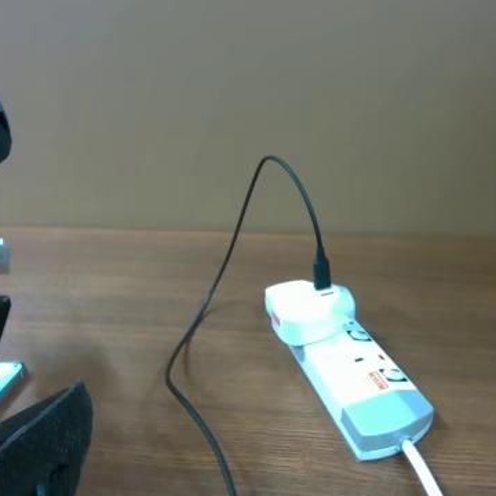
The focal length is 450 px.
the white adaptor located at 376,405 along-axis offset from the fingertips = 16.9cm.
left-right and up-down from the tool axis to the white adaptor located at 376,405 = Right by 4.8cm; down by 16.2cm.
